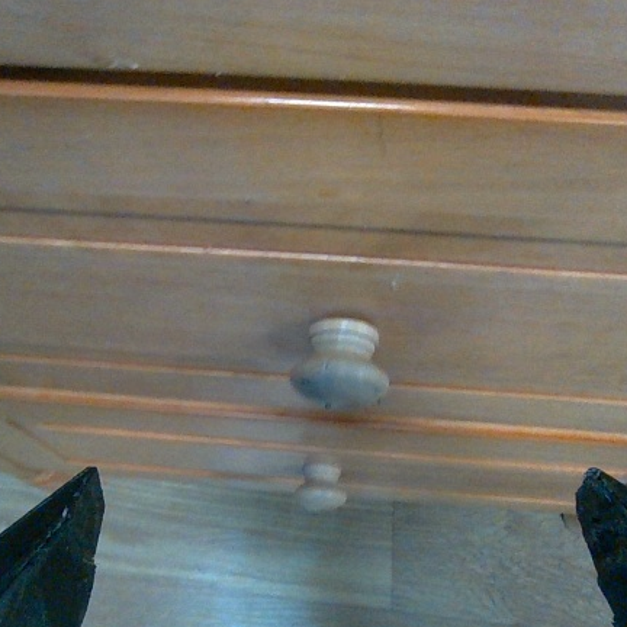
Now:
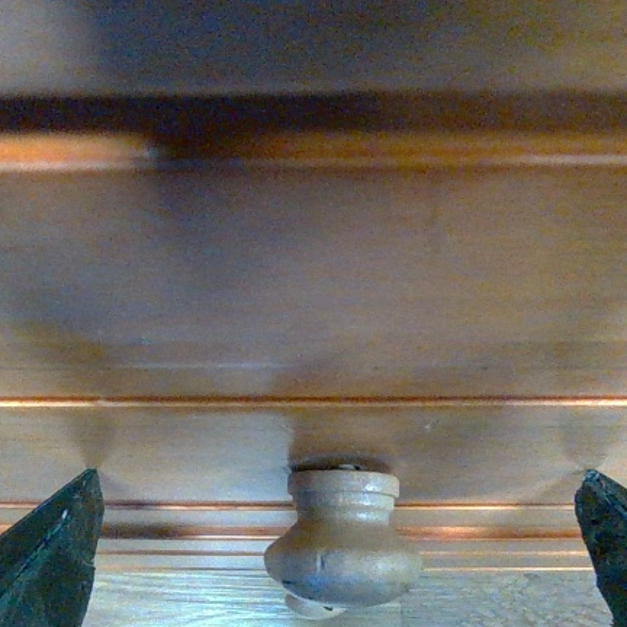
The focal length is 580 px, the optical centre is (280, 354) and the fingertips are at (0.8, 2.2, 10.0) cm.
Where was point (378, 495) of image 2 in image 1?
[363, 338]
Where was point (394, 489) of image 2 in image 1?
[375, 336]
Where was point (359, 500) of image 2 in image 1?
[350, 340]
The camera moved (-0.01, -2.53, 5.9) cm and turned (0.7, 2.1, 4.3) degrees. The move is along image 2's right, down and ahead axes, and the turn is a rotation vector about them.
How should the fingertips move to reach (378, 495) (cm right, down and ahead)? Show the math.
In image 1: (363, 338)
Lens distortion: small
With the camera's turn undone = (363, 338) rotated by (-0.7, -2.1, -4.3) degrees = (340, 340)
Parallax in y = 340 - 495 = -155 px
Pixels from centre = 340 - 354 = -14 px
Depth = (focal length * move down - pixels from centre * move ahead) / parallax = (580 * (-2.53) - (-14) * 5.9) / (-155) = (-1467.4 - (-82.6)) / (-155) = -1384.8 / (-155) = 8.9 cm
Right of the camera = (x - centre x) * depth / focal length = (378 - 280) * 8.9 / 580 = 1.5 cm
Down from the camera = (y - centre y) * depth / focal length = (495 - 354) * 8.9 / 580 = 2.2 cm
From the fingertips = (right, down, depth) - fingertips = (1.5, 2.2, 8.9) - (0.8, 2.2, 10.0) = (0.7, 0.0, -1.1) cm
Is that point where the fingertips would close? yes
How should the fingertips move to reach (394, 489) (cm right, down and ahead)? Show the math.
In image 1: (375, 336)
Lens distortion: small
With the camera's turn undone = (375, 336) rotated by (-0.7, -2.1, -4.3) degrees = (352, 337)
Parallax in y = 337 - 489 = -152 px
Pixels from centre = 337 - 354 = -17 px
Depth = (focal length * move down - pixels from centre * move ahead) / parallax = (580 * (-2.53) - (-17) * 5.9) / (-152) = (-1467.4 - (-100.3)) / (-152) = -1367.1 / (-152) = 9.0 cm
Right of the camera = (x - centre x) * depth / focal length = (394 - 280) * 9.0 / 580 = 1.8 cm
Down from the camera = (y - centre y) * depth / focal length = (489 - 354) * 9.0 / 580 = 2.1 cm
From the fingertips = (right, down, depth) - fingertips = (1.8, 2.1, 9.0) - (0.8, 2.2, 10.0) = (1.0, -0.1, -1.0) cm
Is that point where the fingertips would close? yes
